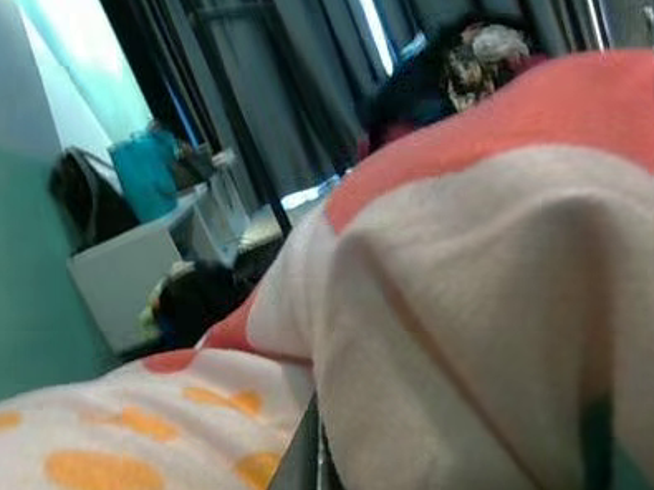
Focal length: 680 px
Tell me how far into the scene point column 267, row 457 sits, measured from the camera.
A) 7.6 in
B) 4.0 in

B)

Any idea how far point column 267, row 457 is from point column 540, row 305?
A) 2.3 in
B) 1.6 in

A)

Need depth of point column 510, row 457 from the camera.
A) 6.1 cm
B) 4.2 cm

A)

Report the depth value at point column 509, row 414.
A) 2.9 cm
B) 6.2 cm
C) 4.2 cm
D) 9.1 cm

B)

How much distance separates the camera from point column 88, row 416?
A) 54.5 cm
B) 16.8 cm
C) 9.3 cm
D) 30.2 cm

C)

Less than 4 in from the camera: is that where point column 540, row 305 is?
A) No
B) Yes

B)

